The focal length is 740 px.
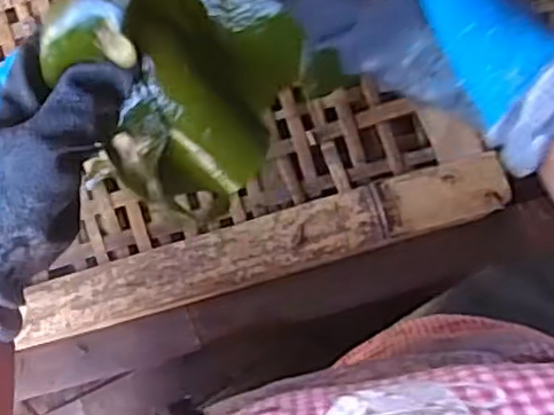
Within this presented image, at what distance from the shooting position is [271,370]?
0.657m

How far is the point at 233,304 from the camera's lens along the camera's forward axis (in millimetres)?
530

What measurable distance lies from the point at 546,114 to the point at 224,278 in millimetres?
238

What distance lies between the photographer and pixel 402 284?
0.552 meters

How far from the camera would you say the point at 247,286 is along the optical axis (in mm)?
520

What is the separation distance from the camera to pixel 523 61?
1.135 feet

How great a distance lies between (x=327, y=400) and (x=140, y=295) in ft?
0.765

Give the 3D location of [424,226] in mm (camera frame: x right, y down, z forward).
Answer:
(90, 14, 534)

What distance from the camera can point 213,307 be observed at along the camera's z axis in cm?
52.8

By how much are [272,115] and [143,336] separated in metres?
0.180

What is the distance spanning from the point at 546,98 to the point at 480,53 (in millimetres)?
32

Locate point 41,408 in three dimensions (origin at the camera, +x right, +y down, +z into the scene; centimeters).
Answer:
(-18.7, 16.3, 56.6)

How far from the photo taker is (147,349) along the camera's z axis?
52.4cm

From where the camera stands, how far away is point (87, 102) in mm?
333

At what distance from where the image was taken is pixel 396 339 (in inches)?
29.46

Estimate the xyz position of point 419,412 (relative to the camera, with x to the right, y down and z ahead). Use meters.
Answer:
(0.045, 0.070, 0.274)

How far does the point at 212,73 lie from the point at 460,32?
11.5cm
